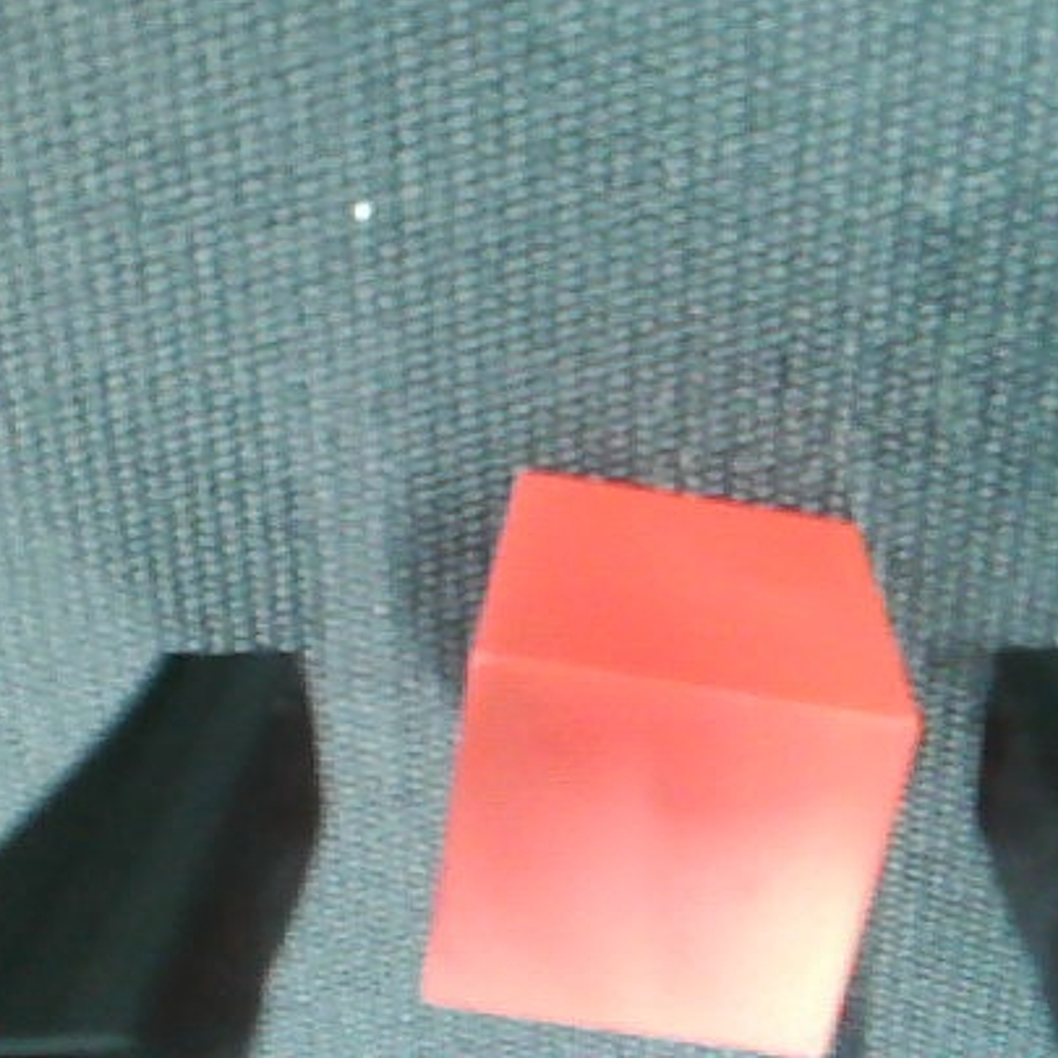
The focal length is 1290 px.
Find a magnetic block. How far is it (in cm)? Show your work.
Position in the image: (672, 785)
Endpoints: (461, 735), (903, 800)
Size in the image = √((903 − 461)² + (800 − 735)²) = 447 px
Physical size ≈ 3.4 cm
Distance from the camera = focal length × physical size ÷ size in the image = 1290 × 3.4 ÷ 447 = 9.8 cm
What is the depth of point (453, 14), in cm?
11.5
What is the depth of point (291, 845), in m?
0.112
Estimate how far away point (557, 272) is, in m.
0.123
